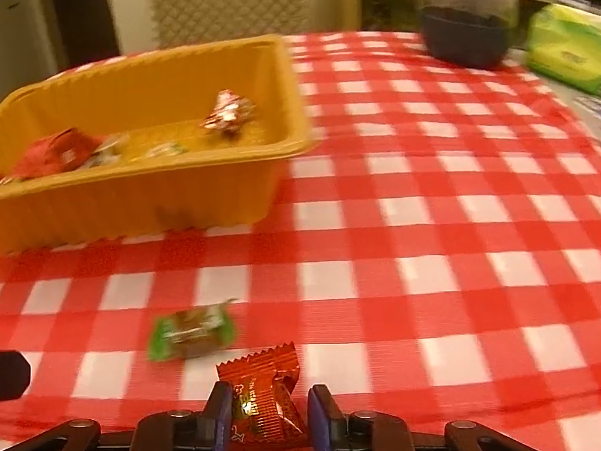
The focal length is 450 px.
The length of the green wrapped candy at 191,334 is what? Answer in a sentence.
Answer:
The true length of the green wrapped candy at 191,334, not its pixel size, is 4 cm.
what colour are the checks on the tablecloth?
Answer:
The checks are red and white.
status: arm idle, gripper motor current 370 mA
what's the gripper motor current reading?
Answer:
The gripper motor current is 370 mA.
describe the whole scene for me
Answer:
A table is covered with a red and white checked cloth, with a yellow-orange bin holding a few wrapped items at the upper left. Two wrapped candies lie on the cloth in front of it, one with green ends and one red, and the red one is by the dark gripper fingers. A dark container and a bright green package are at the far right.
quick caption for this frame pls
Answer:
A gripper is positioned at a small red wrapped candy on a checked tablecloth, near a yellow-orange bin and another candy in a green and clear wrapper.
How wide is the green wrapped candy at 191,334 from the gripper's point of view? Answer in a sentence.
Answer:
Width-wise, the green wrapped candy at 191,334 comes in at 2 cm.
